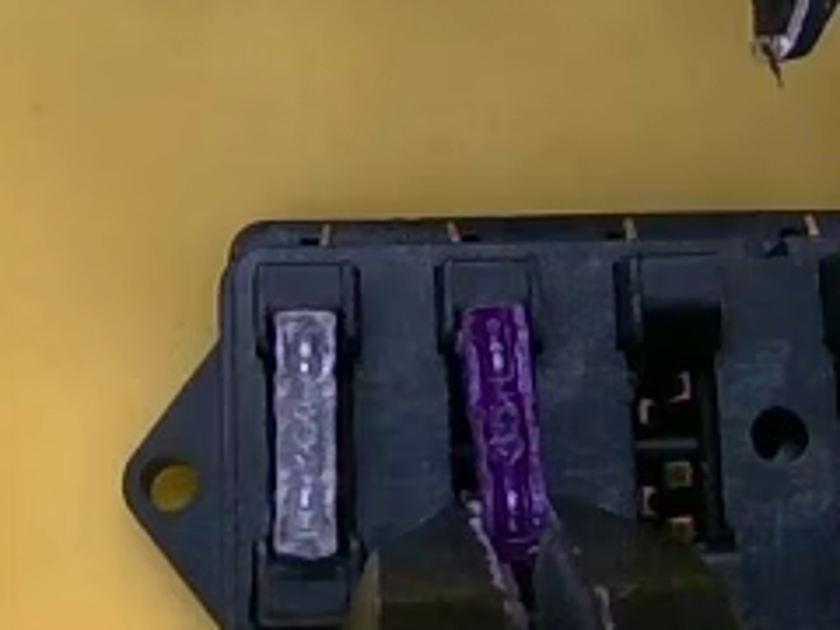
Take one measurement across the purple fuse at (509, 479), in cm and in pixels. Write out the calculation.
Physical size ≈ 2.2 cm
Edges: (490, 307), (520, 575)
Apparent size = √((520 − 490)² + (575 − 307)²) = 270 px
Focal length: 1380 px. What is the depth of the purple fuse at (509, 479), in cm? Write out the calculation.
Distance from the camera = focal length × physical size ÷ apparent size = 1380 × 2.2 ÷ 270 = 11.2 cm
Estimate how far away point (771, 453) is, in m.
0.11
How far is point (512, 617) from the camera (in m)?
0.08
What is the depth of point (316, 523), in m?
0.10
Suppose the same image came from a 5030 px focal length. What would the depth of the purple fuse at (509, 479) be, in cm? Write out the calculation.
Distance from the camera = focal length × physical size ÷ apparent size = 5030 × 2.2 ÷ 270 = 41.0 cm
